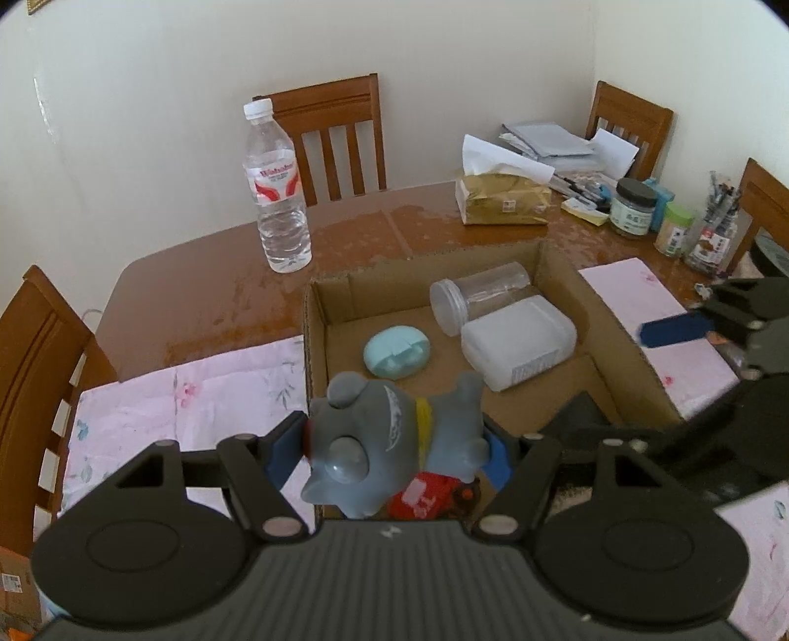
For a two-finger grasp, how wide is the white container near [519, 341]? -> 6.4 centimetres
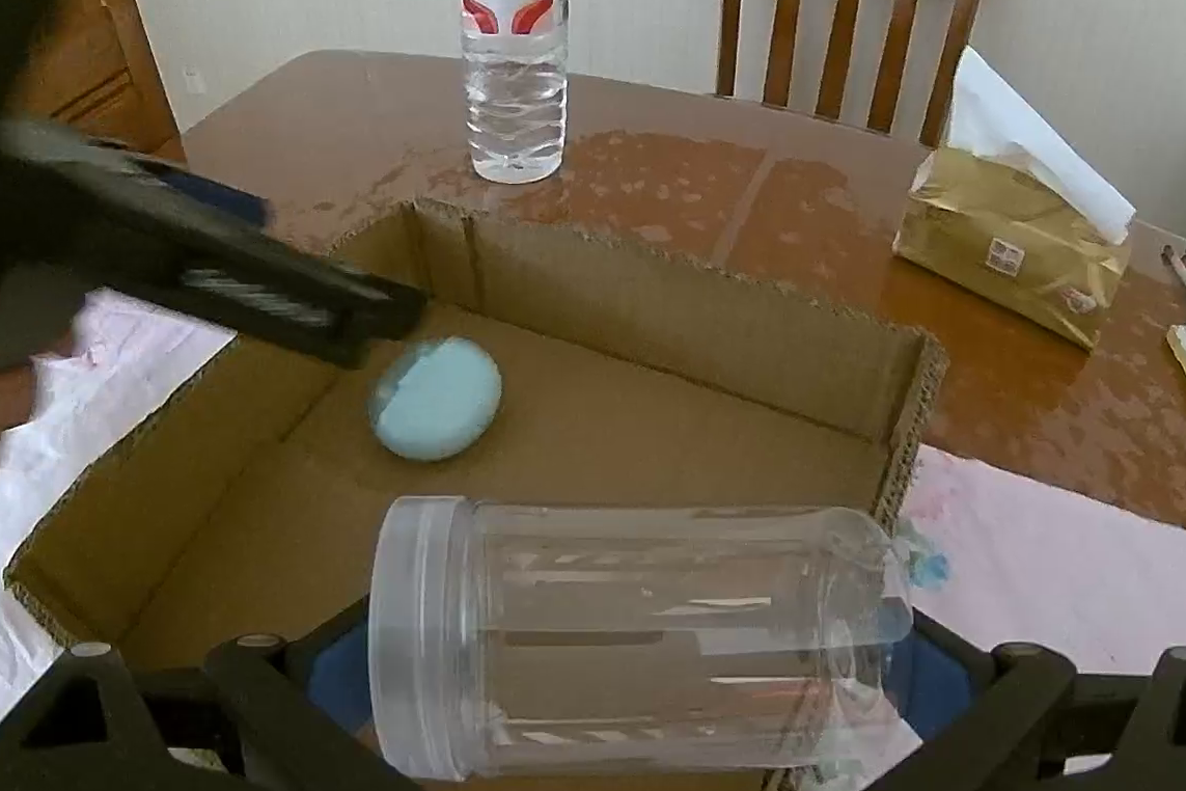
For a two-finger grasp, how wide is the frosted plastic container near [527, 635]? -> 4.1 centimetres
